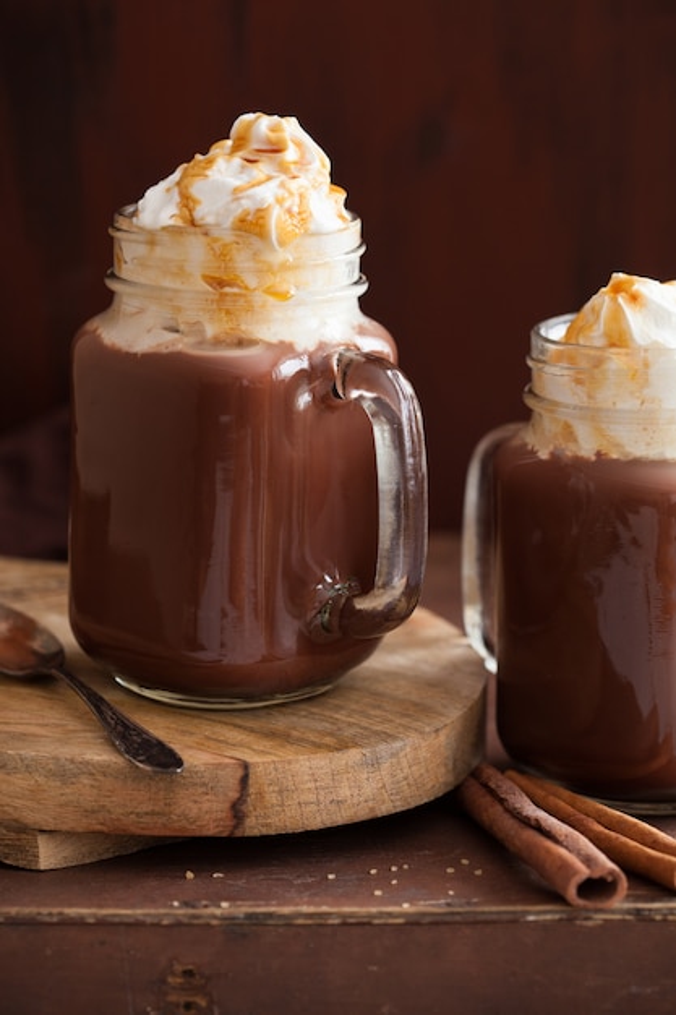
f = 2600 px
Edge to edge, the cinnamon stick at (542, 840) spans 14 mm.
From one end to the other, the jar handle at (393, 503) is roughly 75 mm.
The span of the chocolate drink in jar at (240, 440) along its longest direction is 157 mm.
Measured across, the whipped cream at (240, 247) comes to 67 mm.
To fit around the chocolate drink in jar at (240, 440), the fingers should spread 93 mm.
